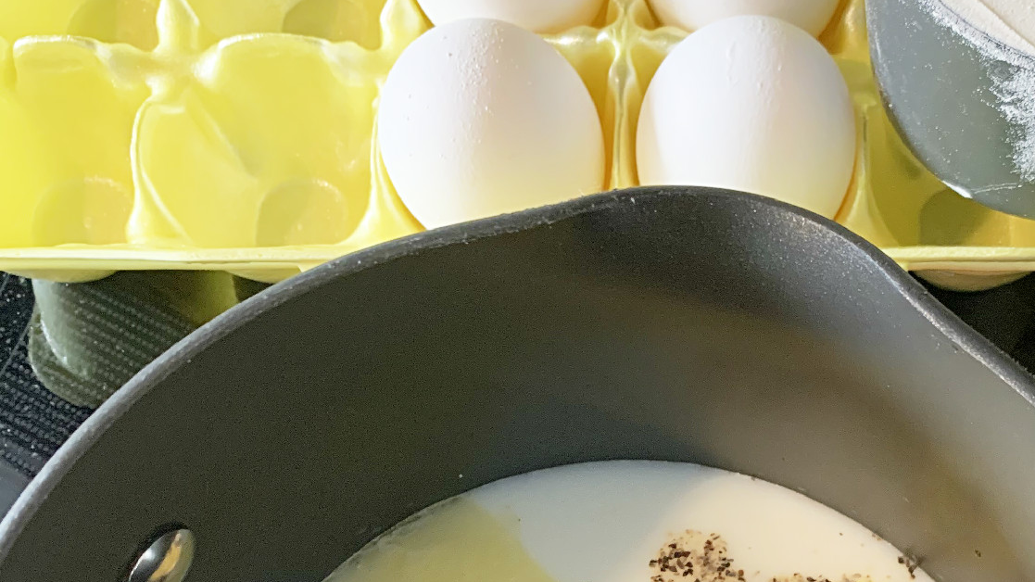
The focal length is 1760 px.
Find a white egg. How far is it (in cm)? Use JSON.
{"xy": [486, 125], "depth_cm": 32.6}
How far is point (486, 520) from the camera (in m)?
0.343
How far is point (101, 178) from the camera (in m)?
0.369
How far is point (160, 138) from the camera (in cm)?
34.5
